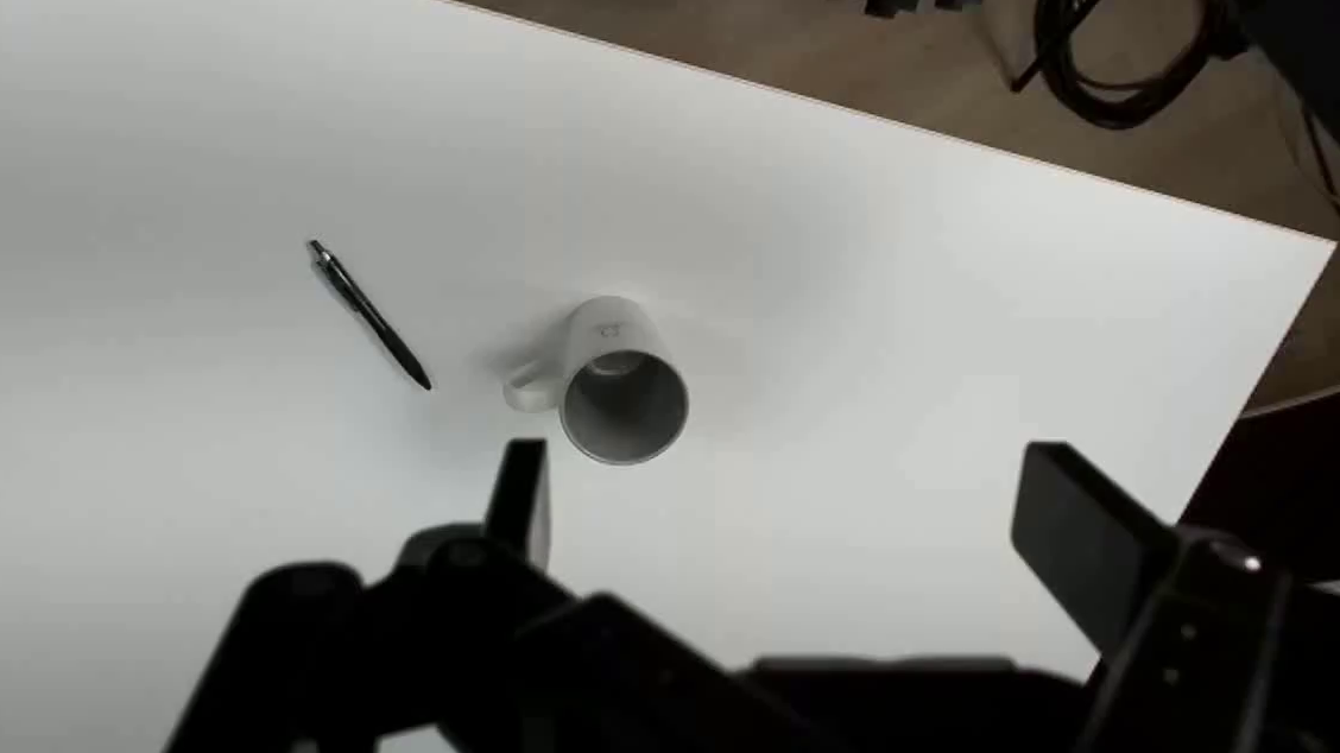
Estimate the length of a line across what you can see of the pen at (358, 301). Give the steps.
Real span ~ 13.9 cm
Endpoints: (309, 243), (431, 387)
Apparent span = sqrt((431 - 309)**2 + (387 - 243)**2) = 189 px
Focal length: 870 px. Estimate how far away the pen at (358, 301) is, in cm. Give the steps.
Depth = focal length * real span / apparent span = 870 * 13.9 / 189 = 64.0 cm
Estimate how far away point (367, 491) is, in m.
0.713
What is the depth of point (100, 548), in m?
0.710
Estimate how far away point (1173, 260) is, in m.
0.698
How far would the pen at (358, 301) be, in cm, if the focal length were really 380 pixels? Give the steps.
Depth = focal length * real span / apparent span = 380 * 13.9 / 189 = 27.9 cm
